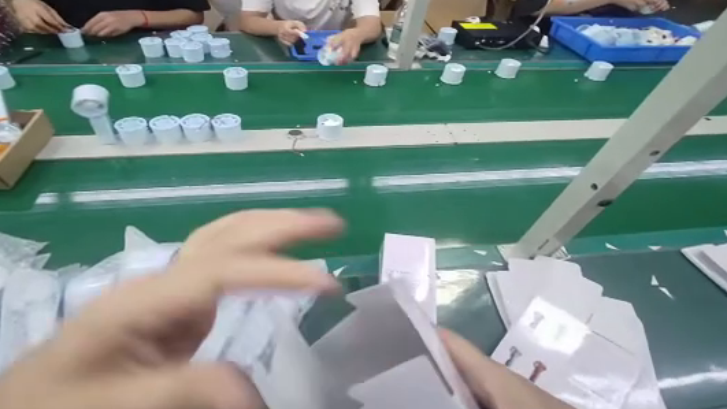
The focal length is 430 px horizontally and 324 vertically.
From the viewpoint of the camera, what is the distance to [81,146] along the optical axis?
2.660ft

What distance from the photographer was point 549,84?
4.226 feet

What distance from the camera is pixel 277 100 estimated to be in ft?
3.564

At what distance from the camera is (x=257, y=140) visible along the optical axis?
2.835ft

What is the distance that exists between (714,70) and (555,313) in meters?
0.451

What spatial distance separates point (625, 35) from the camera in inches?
49.04

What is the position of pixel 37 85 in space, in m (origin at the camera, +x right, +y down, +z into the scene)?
(-0.834, -0.391, 0.996)

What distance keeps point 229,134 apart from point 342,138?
9.25 inches

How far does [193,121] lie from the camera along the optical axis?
2.696 ft

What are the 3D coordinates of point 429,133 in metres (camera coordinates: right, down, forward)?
(0.148, -0.211, 0.963)

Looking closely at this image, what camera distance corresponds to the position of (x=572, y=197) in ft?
1.914

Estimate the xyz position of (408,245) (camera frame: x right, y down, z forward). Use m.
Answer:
(0.061, 0.072, 0.644)

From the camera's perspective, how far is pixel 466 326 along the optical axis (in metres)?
0.674

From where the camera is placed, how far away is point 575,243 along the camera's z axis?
0.793 m
